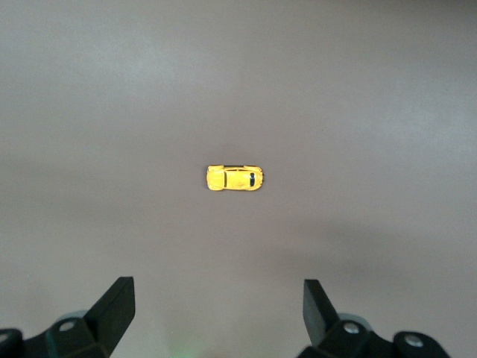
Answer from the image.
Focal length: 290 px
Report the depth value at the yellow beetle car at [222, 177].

about 53.6 centimetres

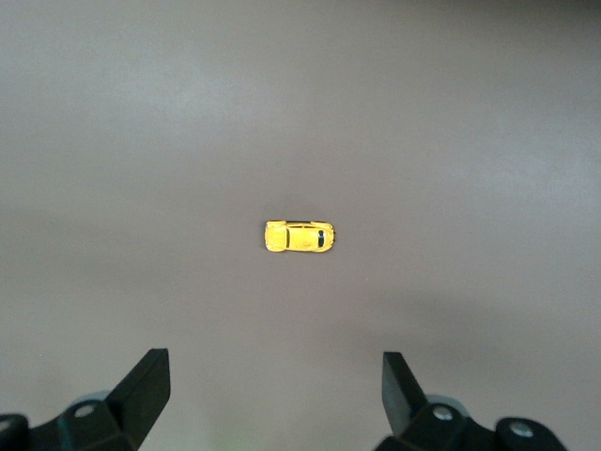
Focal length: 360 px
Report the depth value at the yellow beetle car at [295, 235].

about 54.4 centimetres

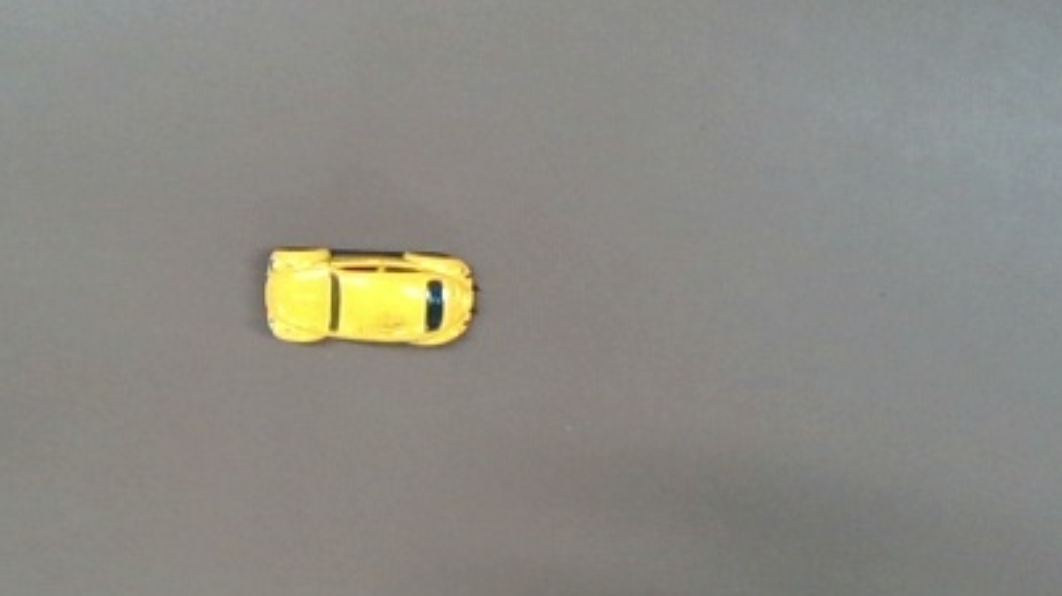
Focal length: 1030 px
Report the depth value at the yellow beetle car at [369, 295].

about 50.7 centimetres

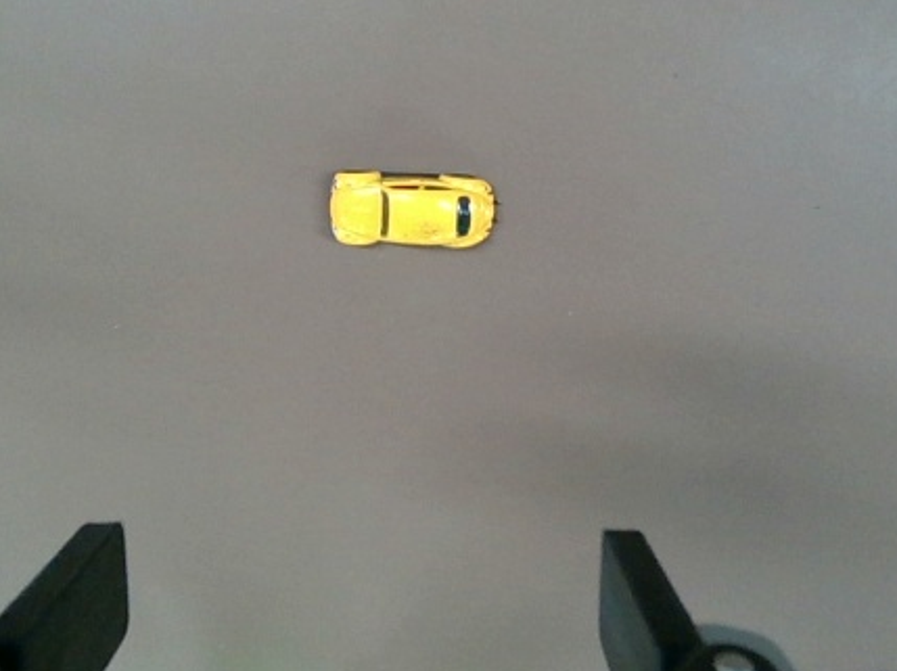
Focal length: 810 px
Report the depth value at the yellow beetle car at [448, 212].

about 50.8 centimetres

